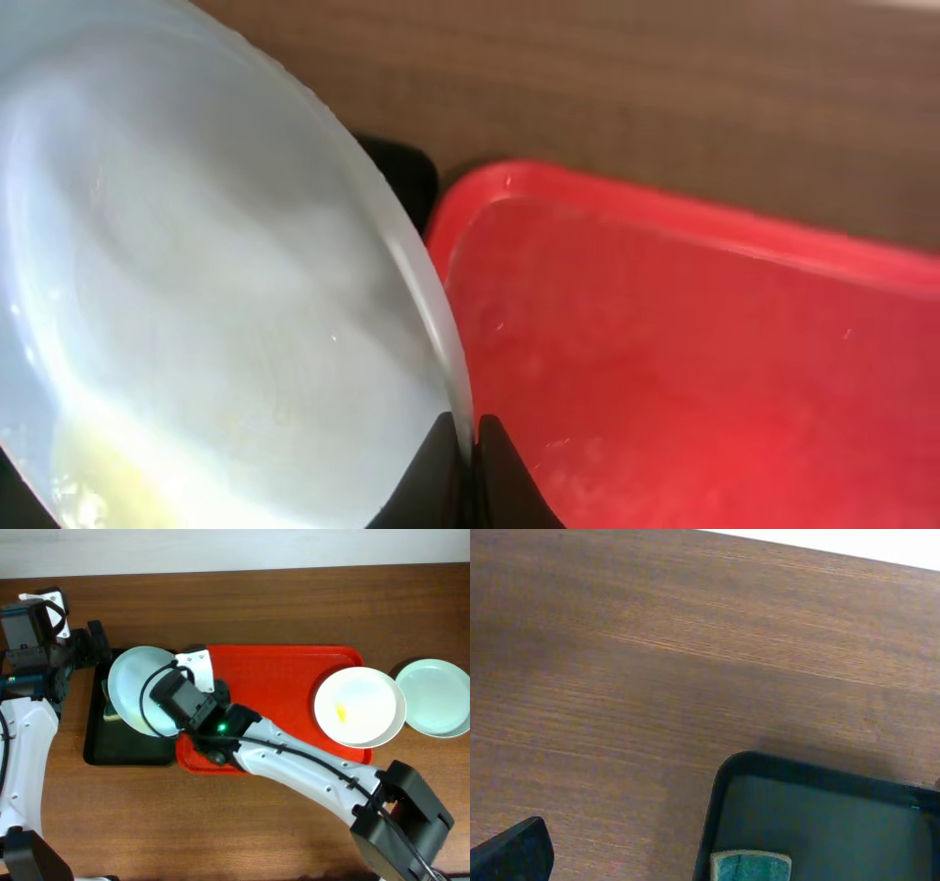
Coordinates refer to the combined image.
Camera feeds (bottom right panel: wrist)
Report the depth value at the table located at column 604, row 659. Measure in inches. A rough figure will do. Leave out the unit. 14
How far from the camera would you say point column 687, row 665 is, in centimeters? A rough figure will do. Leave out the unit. 35
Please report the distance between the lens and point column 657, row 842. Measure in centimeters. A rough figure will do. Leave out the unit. 30
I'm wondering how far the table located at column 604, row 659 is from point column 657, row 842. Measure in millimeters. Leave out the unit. 162
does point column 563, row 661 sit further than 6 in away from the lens Yep.
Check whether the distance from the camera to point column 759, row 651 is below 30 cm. Nope.
